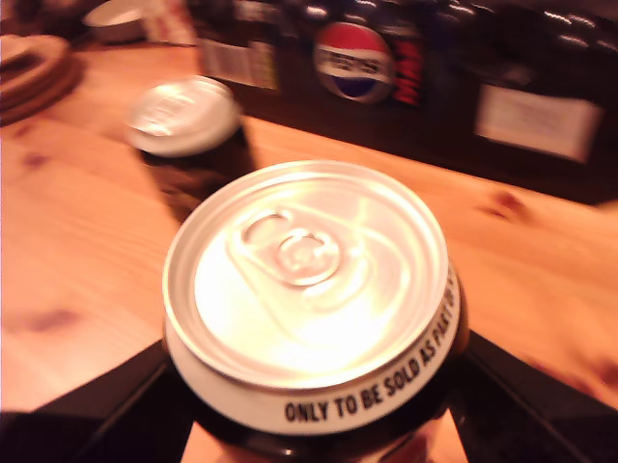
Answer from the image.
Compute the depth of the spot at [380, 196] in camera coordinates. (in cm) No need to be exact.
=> approx. 10 cm
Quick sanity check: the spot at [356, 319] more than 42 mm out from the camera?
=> yes
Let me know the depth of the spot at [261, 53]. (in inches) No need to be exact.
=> approx. 15 in
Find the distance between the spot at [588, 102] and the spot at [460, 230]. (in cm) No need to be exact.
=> approx. 10 cm
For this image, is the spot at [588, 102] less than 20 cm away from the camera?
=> no
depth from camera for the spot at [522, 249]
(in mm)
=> approx. 279 mm
